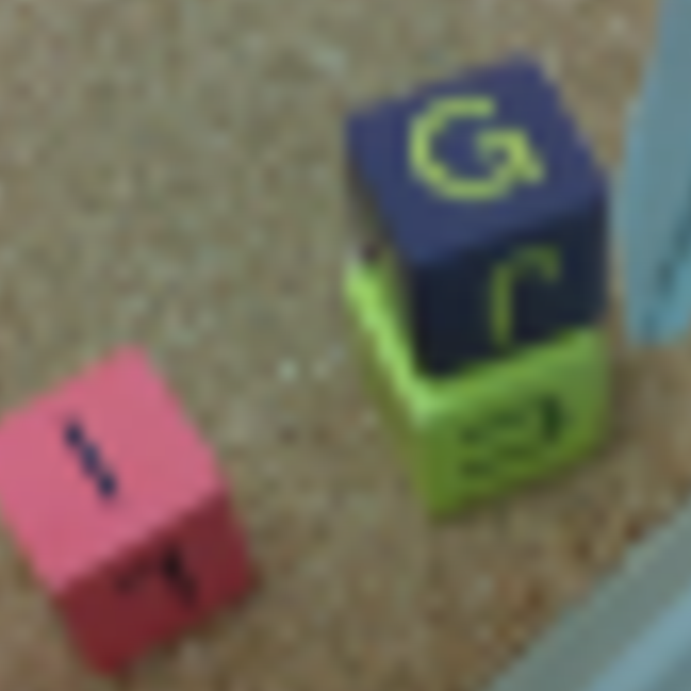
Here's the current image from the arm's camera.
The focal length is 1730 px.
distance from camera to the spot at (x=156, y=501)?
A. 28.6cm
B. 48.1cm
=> A
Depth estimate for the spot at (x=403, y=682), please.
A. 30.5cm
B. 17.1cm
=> A
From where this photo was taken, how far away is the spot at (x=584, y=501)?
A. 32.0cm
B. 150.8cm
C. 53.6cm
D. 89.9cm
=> A
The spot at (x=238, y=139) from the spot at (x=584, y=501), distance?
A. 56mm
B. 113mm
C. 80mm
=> B
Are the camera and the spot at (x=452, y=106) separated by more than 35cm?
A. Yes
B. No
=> B
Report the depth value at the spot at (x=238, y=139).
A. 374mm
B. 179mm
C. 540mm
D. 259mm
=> A
